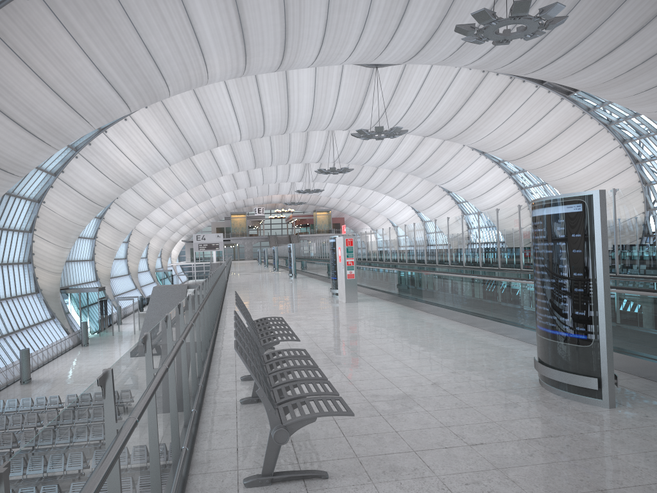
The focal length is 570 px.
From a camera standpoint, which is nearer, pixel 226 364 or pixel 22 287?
pixel 226 364

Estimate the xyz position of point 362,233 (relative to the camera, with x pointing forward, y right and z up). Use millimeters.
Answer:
(25494, 1538, 561)

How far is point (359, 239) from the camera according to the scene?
2618 centimetres

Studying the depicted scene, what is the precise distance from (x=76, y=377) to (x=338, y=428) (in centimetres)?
3071

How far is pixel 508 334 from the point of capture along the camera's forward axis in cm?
878

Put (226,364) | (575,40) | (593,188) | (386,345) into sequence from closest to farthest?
(226,364) < (386,345) < (575,40) < (593,188)

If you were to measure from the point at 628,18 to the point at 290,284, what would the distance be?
67.2 ft

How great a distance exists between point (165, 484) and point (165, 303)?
24093 mm

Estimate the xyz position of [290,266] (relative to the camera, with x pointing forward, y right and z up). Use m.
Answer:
(30.74, -2.03, -1.09)

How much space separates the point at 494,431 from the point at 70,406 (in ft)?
11.8

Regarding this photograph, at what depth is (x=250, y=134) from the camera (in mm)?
46525

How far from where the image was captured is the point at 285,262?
47.6m

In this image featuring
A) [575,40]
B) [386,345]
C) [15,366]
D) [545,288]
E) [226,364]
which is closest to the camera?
[545,288]

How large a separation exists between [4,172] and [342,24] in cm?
1698

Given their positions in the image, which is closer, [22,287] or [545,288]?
[545,288]

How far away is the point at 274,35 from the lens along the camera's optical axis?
26.4 meters

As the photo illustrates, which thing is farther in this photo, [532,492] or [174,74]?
[174,74]

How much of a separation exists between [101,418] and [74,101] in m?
26.2

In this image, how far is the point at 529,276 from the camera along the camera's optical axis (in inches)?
423

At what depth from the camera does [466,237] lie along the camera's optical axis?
1423 cm

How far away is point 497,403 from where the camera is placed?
5192 mm

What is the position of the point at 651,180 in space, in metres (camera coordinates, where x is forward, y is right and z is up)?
(46.80, 26.57, 5.41)

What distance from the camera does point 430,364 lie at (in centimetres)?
703
